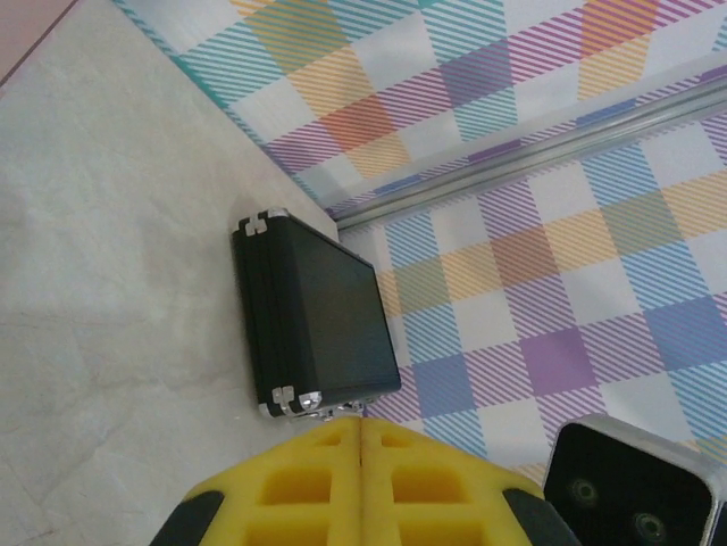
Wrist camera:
(1) Need depth of point column 124, row 373 from the camera.
A. 56 cm
B. 17 cm
C. 30 cm
D. 102 cm
Solution: C
(2) distance camera point column 233, row 415
A. 22 cm
B. 40 cm
Solution: B
(3) I'd like the distance from the camera to point column 578, row 116.
A. 70 cm
B. 37 cm
Solution: A
